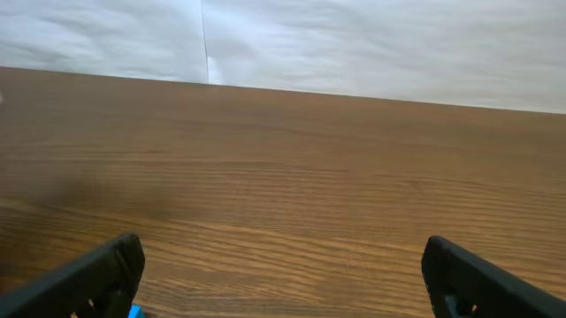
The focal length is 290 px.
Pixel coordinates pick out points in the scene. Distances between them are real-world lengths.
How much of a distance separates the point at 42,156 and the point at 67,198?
11.6cm

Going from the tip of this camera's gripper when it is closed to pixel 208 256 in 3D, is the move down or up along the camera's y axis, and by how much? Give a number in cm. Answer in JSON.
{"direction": "down", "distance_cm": 6.0}

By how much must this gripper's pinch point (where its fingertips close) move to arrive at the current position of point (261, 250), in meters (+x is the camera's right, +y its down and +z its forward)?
(-0.020, 0.057, 0.186)

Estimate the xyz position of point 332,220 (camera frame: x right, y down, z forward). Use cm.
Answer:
(5.7, 6.5, 32.1)

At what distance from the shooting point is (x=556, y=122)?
1.773 feet

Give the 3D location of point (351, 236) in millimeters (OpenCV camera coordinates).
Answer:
(73, 78, 304)

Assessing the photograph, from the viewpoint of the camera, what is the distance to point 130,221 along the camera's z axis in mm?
308

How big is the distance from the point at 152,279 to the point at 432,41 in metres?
0.577

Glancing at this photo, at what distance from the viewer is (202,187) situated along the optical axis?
359 millimetres

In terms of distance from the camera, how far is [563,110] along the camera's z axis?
0.569 metres

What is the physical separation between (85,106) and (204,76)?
23.2 centimetres

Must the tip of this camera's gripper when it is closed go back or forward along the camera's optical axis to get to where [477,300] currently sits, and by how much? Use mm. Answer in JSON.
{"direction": "back", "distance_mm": 28}

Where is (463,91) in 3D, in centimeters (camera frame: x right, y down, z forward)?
(36.3, -14.1, 57.3)

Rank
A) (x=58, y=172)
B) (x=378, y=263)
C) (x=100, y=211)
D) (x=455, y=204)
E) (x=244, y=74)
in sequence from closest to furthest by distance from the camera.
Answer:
(x=378, y=263) → (x=100, y=211) → (x=455, y=204) → (x=58, y=172) → (x=244, y=74)

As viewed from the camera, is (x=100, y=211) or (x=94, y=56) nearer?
(x=100, y=211)

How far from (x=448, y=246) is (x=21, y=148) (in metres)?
0.537

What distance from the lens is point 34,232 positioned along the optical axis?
0.292 metres

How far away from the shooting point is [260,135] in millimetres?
464

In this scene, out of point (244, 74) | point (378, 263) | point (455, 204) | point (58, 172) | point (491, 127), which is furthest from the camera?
point (244, 74)

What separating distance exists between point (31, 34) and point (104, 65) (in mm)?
158

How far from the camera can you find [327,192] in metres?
0.360

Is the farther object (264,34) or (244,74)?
(244,74)

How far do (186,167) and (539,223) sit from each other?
0.430 metres

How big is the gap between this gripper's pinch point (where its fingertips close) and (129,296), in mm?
50

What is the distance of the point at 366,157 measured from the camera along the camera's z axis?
0.425 m

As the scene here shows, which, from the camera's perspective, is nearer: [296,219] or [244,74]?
[296,219]

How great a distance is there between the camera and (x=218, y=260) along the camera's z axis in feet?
0.897
